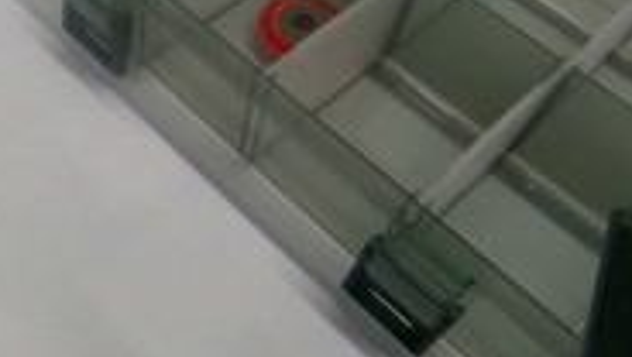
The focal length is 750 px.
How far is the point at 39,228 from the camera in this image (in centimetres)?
19.7

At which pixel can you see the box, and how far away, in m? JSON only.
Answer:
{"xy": [461, 49], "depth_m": 0.229}

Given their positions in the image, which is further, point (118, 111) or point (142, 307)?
point (118, 111)

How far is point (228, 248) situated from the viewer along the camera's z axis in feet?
0.68

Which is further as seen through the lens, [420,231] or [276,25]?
[276,25]

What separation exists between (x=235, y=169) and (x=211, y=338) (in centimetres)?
5.2

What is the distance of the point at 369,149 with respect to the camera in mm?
234

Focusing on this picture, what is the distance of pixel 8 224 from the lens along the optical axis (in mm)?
196

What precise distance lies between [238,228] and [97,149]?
4.8 cm

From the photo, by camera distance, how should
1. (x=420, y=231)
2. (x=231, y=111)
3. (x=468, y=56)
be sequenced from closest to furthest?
(x=420, y=231)
(x=231, y=111)
(x=468, y=56)

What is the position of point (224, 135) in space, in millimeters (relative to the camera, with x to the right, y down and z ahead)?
(-27, -12, 217)

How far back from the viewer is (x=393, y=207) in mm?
179

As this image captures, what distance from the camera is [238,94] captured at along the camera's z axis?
0.20 metres

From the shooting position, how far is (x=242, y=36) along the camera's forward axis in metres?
0.25

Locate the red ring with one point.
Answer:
(300, 18)

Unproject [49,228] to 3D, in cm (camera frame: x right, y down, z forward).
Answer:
(-7.4, 1.4, 19.8)

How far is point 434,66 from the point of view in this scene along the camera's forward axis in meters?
0.24

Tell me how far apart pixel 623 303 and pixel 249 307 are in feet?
0.38

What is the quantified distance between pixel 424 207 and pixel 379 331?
0.148 ft
